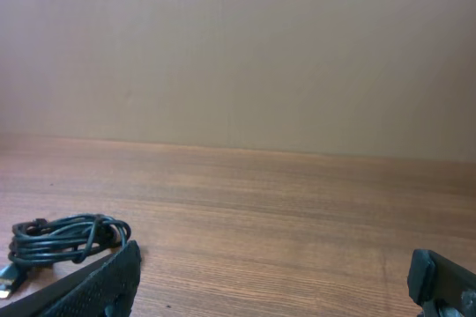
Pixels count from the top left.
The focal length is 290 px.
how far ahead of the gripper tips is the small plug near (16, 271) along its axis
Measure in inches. The small plug near (16, 271): 6.2 inches.
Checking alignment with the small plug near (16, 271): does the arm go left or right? Pretty sure it's left.
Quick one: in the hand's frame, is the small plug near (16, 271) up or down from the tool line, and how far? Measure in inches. Go 6.8 inches down.
